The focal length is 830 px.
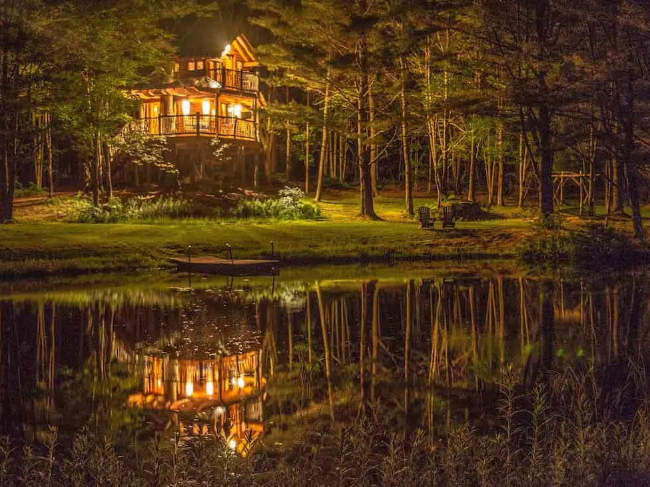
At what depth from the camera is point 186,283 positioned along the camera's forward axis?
88.0 feet

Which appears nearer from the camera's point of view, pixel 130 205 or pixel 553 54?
pixel 553 54

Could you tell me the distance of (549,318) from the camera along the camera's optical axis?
18660mm

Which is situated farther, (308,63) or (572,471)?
(308,63)

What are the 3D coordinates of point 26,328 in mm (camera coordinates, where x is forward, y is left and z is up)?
(18167, 6520, -1853)

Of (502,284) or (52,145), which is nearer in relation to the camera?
(502,284)

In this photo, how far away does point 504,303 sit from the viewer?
21222 millimetres

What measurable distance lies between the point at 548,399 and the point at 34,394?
745cm

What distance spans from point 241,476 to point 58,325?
1236 centimetres

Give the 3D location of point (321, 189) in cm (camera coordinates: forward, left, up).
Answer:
(5528, 24, 356)

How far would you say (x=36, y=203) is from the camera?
149 feet

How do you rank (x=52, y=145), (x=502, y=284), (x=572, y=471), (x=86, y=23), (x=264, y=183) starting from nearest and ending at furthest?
(x=572, y=471)
(x=502, y=284)
(x=86, y=23)
(x=52, y=145)
(x=264, y=183)

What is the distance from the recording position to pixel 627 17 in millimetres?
28274

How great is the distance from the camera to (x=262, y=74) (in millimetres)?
65433

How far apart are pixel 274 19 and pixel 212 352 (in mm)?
33361

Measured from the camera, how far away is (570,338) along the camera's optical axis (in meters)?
16.1

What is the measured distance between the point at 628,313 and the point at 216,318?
31.0 feet

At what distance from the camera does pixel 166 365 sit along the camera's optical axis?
1437cm

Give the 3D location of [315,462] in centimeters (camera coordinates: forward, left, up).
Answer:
(842, 10, -221)

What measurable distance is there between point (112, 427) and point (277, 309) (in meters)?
10.2

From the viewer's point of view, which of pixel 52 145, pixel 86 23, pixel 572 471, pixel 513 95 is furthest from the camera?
pixel 52 145

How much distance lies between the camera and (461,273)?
29035 millimetres

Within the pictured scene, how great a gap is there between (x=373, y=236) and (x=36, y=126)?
1777 centimetres
